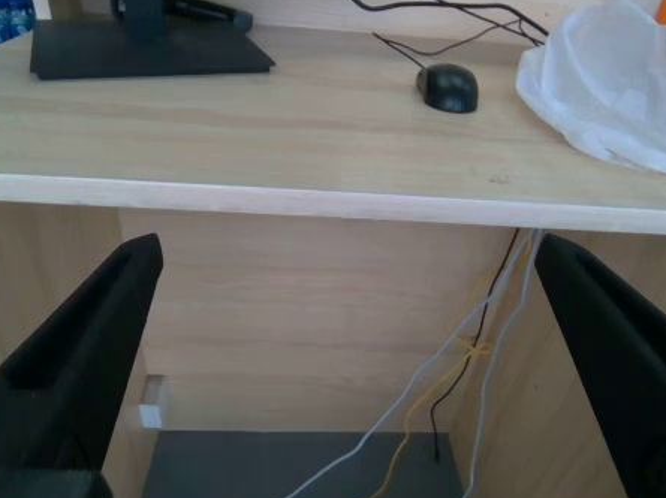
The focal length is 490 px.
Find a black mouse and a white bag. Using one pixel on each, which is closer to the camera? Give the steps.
Black mouse: at (448, 88), depth ~ 44.9 cm
White bag: at (651, 108), depth ~ 35.4 cm
Compare the depths: 35.4 < 44.9
Closer to the camera: white bag
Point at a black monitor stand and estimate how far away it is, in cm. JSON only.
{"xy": [175, 35], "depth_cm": 53.6}
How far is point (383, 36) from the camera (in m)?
0.67
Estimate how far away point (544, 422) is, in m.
0.84
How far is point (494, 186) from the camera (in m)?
0.33
